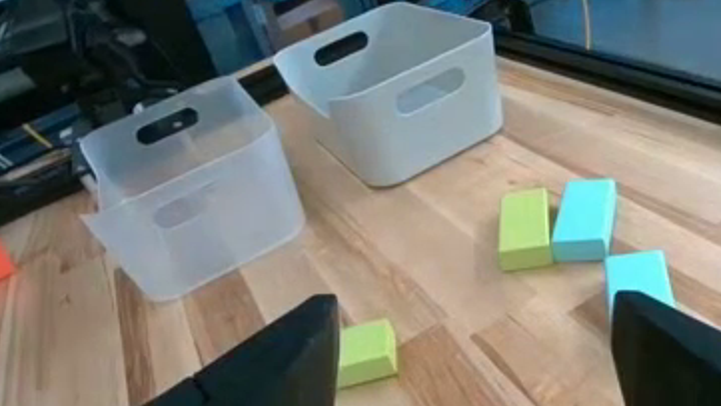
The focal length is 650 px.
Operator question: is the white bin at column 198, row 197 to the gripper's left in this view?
Yes

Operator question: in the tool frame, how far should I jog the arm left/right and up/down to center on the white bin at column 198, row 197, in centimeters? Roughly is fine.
Left: 16 cm, down: 9 cm

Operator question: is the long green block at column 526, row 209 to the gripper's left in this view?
No

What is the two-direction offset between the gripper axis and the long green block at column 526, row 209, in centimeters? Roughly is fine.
Right: 5 cm, down: 8 cm

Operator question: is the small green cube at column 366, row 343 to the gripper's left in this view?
Yes

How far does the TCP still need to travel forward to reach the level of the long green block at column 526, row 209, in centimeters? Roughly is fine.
28 cm

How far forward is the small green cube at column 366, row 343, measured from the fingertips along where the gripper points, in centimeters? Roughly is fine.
20 cm

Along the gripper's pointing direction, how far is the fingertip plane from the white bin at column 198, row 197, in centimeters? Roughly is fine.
31 cm

